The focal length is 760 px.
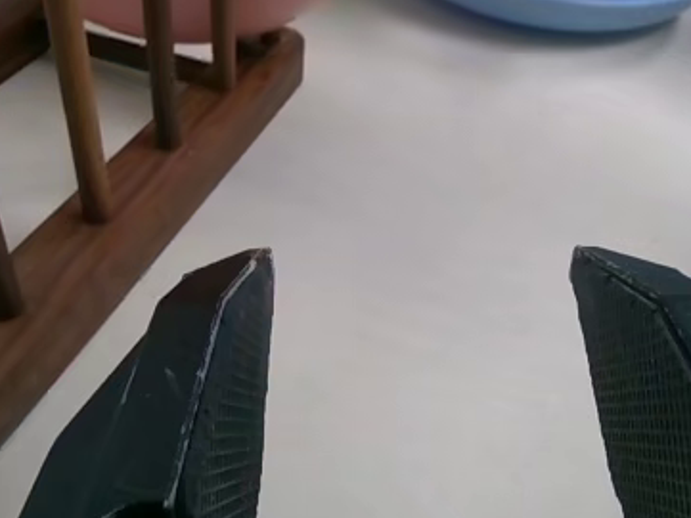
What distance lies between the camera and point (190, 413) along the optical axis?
67mm

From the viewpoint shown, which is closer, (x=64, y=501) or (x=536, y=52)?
(x=64, y=501)

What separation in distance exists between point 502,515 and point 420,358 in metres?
0.047

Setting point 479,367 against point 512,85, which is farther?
point 512,85

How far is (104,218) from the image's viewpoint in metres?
0.207

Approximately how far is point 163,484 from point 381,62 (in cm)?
28.3

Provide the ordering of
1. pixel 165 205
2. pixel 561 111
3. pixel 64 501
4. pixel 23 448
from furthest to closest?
1. pixel 561 111
2. pixel 165 205
3. pixel 23 448
4. pixel 64 501

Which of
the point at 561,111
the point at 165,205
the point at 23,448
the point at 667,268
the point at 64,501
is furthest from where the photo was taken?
the point at 561,111

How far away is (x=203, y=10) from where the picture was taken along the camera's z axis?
0.255 m

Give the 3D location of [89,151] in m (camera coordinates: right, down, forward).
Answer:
(-0.065, -0.027, 0.191)

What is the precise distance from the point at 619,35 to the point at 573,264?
30.6 centimetres

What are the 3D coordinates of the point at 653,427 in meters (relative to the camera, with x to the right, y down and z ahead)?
(0.032, 0.017, 0.078)

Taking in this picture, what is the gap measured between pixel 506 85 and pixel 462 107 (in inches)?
1.23

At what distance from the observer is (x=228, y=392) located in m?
0.076

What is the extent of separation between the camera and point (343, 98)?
30.0 centimetres

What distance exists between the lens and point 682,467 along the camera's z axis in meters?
0.072

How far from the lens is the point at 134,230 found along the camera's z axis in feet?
0.695

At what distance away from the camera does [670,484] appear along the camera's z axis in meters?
0.075

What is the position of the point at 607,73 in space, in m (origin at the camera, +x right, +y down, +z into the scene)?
(0.119, -0.084, 0.337)

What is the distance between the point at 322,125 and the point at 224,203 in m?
0.059

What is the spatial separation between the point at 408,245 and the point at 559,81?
0.448 feet

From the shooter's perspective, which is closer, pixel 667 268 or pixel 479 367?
pixel 667 268

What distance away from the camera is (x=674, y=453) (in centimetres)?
7.3
